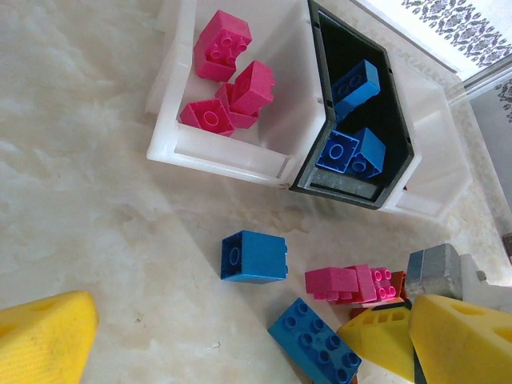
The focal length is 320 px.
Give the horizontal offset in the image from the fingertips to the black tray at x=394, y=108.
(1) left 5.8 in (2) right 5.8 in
2
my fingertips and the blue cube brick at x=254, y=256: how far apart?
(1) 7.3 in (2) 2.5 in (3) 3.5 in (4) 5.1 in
4
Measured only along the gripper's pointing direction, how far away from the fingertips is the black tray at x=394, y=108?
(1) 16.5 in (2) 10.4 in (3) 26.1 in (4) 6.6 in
2
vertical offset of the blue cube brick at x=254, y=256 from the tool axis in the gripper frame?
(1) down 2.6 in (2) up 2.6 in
1
